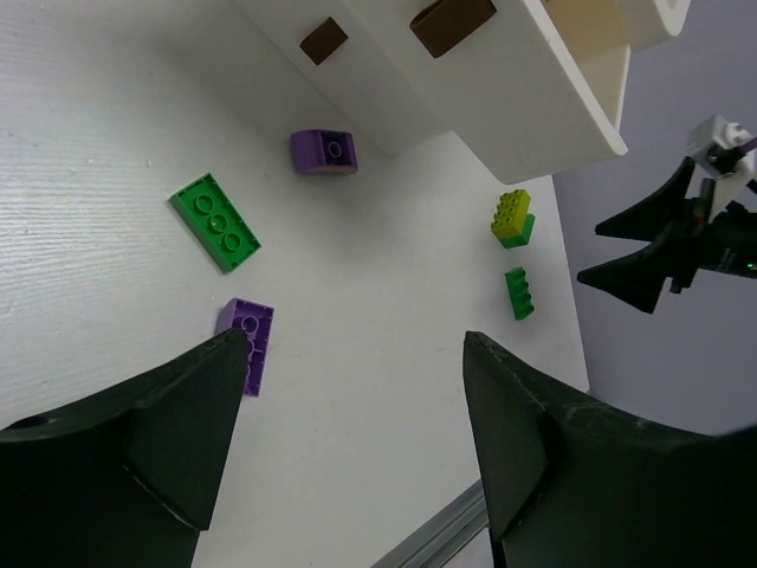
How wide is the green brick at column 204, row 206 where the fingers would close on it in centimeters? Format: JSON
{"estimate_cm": 3.4}
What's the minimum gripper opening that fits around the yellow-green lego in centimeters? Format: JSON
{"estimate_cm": 3.7}
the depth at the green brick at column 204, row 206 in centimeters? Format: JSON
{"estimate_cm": 32.2}
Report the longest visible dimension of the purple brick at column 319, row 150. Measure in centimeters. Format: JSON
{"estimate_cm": 5.6}
